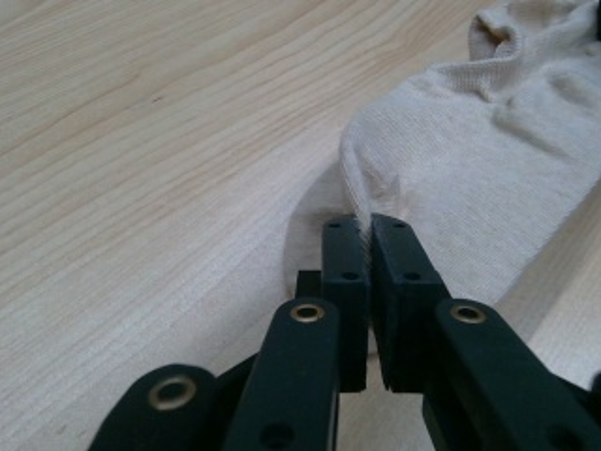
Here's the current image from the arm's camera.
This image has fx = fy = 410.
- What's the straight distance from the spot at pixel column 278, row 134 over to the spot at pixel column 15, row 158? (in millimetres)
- about 114 millimetres
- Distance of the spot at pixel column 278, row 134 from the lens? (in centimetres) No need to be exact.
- about 20 centimetres
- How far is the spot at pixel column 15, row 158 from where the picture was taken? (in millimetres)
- about 182 millimetres
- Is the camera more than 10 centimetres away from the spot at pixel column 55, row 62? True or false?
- true
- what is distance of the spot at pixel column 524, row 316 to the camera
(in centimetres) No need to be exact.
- about 15 centimetres
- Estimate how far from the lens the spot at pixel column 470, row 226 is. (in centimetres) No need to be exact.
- about 11 centimetres
